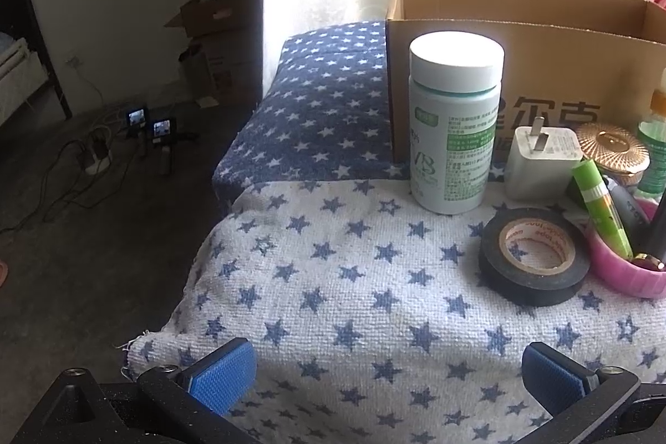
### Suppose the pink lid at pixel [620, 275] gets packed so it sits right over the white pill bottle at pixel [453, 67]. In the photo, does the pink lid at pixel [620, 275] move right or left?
Left

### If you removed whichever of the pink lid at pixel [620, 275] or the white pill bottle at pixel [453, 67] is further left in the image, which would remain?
The pink lid

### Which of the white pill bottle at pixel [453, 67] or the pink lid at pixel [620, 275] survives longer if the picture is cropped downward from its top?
The pink lid

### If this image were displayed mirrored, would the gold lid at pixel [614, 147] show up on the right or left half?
Left

